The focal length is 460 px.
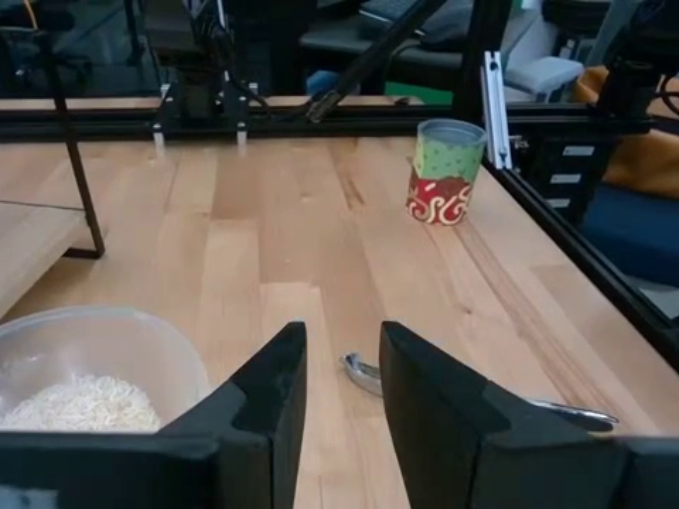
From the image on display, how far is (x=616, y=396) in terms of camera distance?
0.31 m

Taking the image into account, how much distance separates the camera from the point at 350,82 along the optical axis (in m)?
0.59

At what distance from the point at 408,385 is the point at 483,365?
0.828ft

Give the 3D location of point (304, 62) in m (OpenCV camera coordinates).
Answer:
(-0.067, -0.362, 0.865)

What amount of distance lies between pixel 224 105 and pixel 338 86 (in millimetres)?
152

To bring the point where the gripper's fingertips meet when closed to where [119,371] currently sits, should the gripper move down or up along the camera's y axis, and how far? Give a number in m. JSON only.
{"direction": "down", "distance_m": 0.050}

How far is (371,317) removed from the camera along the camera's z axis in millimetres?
346

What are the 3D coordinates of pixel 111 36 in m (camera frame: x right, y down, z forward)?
(-1.770, -1.695, 3.397)

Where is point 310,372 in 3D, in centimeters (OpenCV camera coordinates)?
(-2.0, 7.7, 29.9)

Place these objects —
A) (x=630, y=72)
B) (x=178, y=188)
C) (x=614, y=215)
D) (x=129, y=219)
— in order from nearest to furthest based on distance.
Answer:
(x=129, y=219), (x=178, y=188), (x=630, y=72), (x=614, y=215)

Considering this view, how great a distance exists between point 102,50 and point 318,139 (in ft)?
11.56

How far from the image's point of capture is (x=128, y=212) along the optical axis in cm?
43.9

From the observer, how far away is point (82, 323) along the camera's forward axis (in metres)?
0.26

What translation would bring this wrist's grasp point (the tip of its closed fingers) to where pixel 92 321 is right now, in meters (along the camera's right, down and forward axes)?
(-0.147, 0.020, 0.150)

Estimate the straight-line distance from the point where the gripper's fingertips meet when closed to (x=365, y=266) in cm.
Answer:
28.8

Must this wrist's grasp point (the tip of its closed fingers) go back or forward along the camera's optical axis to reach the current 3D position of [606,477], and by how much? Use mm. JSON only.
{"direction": "back", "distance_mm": 70}

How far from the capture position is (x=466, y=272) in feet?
1.32

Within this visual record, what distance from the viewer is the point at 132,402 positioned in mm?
254

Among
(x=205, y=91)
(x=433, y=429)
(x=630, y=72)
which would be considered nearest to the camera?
(x=433, y=429)

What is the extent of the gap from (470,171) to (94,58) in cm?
373.4

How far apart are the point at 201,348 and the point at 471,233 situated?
0.28 meters

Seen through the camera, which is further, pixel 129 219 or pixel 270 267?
pixel 129 219

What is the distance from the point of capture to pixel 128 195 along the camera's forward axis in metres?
0.46

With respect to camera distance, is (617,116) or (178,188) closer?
(178,188)

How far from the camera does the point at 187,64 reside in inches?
21.48

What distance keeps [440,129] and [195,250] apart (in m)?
0.26

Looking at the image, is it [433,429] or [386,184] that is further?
[386,184]
